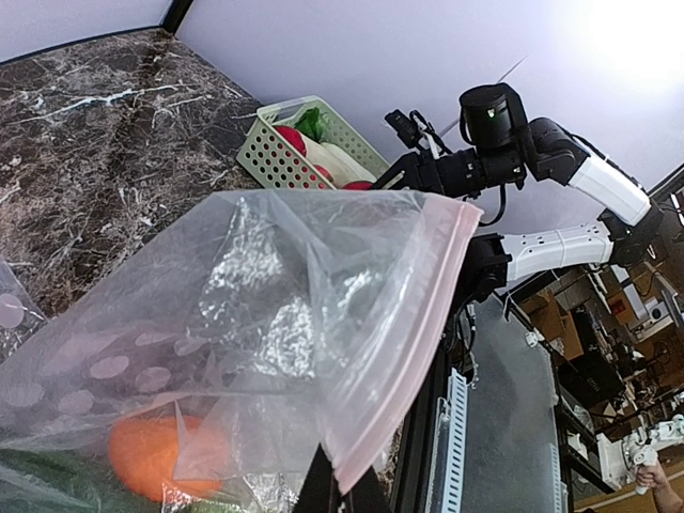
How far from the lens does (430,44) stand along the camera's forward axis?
57.3cm

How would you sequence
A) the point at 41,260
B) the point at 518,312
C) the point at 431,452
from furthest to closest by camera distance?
the point at 518,312 > the point at 431,452 > the point at 41,260

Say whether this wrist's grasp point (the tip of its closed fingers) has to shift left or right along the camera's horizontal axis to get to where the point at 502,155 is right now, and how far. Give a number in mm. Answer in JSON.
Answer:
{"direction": "right", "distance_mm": 201}

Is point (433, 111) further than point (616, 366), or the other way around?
point (616, 366)

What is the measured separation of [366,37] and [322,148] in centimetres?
25.5

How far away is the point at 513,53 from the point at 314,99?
37.6cm

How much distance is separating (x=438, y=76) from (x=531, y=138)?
0.300 metres

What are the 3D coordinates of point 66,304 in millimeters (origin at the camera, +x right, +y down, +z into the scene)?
(-221, 38, 248)

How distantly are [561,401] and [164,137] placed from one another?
100.5 centimetres

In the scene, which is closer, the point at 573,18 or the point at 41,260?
the point at 41,260

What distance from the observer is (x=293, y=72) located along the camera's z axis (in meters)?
0.662

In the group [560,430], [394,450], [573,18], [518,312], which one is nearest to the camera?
[394,450]

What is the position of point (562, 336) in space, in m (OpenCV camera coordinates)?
(2.233, 0.756, 3.024)

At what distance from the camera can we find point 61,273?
0.846 feet

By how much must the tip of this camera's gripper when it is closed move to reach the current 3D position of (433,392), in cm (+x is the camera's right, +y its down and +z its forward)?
(14.1, 13.7, 39.2)

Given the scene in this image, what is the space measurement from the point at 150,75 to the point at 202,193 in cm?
25.2

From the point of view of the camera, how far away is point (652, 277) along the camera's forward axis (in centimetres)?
64.3

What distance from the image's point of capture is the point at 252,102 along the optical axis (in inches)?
24.59

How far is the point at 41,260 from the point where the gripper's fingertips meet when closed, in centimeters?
30.4

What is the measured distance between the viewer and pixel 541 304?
3123mm

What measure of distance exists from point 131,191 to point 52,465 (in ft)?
0.930

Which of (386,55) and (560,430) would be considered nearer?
(386,55)

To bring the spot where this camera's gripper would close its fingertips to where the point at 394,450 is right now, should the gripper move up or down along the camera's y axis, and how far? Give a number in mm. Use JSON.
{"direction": "down", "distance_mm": 169}

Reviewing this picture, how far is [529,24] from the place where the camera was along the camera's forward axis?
0.498 metres

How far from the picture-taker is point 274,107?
481mm

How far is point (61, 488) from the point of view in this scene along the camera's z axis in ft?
0.527

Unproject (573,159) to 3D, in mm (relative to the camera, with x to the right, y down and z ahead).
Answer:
(297, -121, 374)
